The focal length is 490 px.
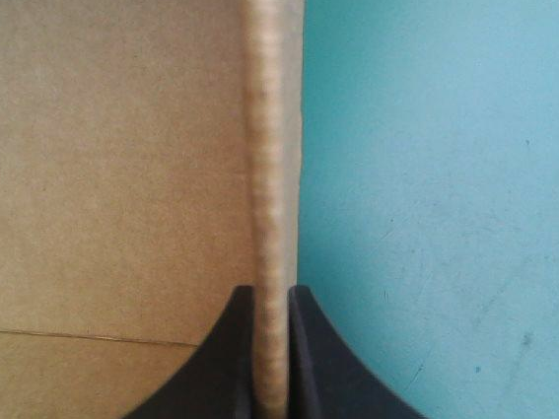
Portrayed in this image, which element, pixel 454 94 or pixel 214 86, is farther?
pixel 454 94

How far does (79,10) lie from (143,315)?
10.9 cm

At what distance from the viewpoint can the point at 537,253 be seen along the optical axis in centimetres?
35.2

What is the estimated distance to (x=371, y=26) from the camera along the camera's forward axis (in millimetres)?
435

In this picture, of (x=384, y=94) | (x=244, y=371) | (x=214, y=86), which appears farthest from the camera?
(x=384, y=94)

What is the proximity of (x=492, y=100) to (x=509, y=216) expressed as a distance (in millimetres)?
97

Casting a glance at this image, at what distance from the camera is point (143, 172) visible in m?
0.171

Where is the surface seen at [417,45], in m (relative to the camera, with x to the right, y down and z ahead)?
(0.119, -0.141, 0.420)

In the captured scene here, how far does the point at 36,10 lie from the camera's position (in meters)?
0.159

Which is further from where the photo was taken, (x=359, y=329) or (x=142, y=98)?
(x=359, y=329)

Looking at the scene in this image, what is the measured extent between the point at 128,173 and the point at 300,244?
23.0cm

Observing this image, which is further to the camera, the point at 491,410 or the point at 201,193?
the point at 491,410

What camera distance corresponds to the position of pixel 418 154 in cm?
39.0

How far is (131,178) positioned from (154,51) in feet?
0.147

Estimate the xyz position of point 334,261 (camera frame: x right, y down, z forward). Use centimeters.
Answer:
(4.2, 4.0, 37.8)

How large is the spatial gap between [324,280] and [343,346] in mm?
284

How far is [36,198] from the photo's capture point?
0.179m

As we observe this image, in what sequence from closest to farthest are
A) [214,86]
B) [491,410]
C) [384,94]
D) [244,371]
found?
[244,371] < [214,86] < [491,410] < [384,94]

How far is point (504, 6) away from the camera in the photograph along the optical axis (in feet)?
1.363

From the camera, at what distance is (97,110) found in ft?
0.545

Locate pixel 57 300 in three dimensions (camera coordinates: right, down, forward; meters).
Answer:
(-0.084, 0.035, 0.186)

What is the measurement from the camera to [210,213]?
0.171 m

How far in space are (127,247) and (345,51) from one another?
0.319 m
